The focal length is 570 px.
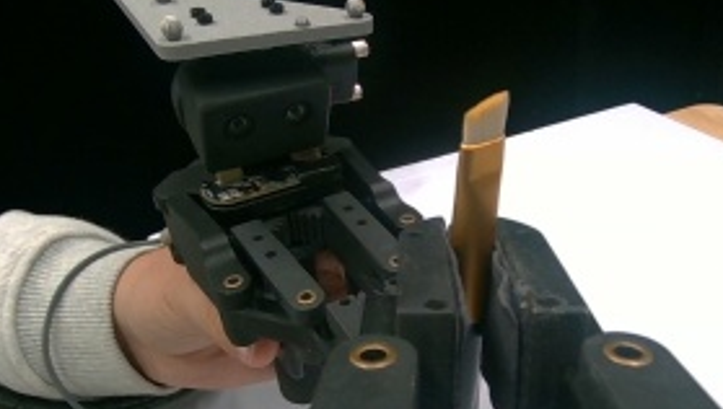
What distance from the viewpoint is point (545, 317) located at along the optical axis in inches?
2.81

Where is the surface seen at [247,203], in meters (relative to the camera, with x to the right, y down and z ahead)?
(-0.037, 0.000, 0.189)

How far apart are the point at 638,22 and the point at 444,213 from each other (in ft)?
3.406

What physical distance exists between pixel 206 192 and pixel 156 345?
0.088 metres

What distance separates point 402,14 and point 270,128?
91.8 centimetres

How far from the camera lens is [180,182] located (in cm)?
20.1

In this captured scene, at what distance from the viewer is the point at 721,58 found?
127.7 centimetres

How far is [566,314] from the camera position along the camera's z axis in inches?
2.79

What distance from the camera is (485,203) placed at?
91mm

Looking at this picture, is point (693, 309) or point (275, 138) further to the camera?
point (693, 309)

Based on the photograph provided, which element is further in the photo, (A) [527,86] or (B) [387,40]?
(A) [527,86]

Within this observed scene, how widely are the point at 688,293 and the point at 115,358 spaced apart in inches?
12.24

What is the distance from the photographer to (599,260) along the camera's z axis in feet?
1.191

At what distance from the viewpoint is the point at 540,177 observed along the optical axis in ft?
1.565

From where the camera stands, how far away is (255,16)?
18.3cm

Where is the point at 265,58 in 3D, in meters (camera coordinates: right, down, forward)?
(-0.032, -0.049, 0.196)

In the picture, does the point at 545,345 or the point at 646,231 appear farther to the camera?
the point at 646,231

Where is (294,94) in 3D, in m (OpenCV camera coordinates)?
(-0.022, -0.037, 0.194)

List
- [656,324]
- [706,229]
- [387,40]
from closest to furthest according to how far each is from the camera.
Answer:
[656,324], [706,229], [387,40]

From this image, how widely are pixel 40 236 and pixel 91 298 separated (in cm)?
5.3

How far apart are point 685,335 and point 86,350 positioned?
30.0 cm

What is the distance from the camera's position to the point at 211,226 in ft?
0.585

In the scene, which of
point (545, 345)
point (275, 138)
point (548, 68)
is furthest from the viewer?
point (548, 68)
